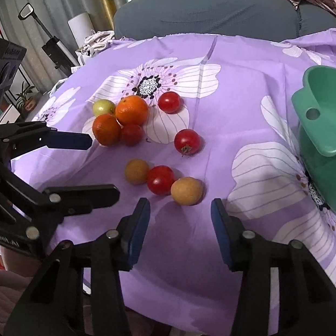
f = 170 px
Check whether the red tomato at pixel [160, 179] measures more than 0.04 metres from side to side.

No

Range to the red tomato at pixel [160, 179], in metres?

0.146

